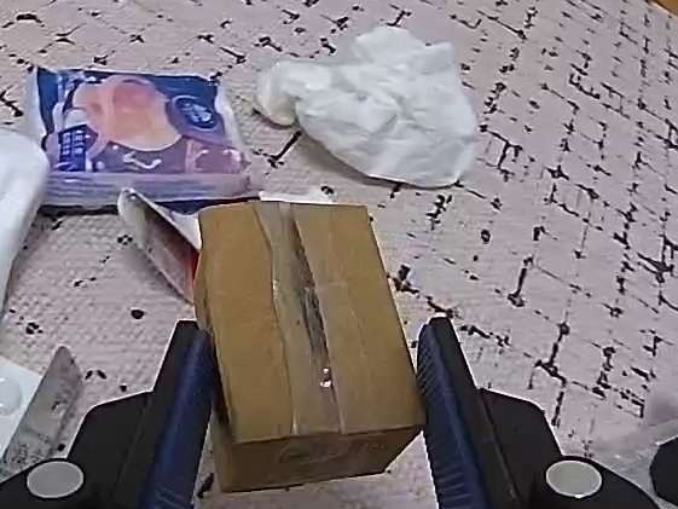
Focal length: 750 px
What length does the white tissue seen at <386, 108> have?
82 millimeters.
Tell me the width of the white tissue seen at <386, 108> in the real world.
57 millimeters.
Which is nearest the camera out of the small brown cardboard box and the white tissue seen at <386, 108>?
The small brown cardboard box.
